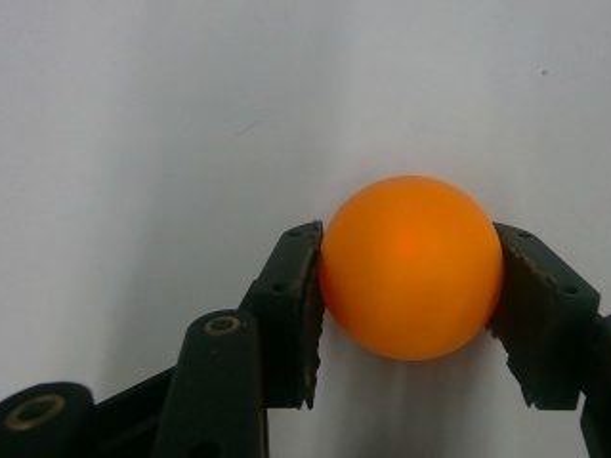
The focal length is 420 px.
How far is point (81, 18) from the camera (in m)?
0.143
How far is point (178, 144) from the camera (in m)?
0.133
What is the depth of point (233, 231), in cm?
12.7
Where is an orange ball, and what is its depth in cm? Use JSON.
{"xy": [411, 252], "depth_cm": 7.0}
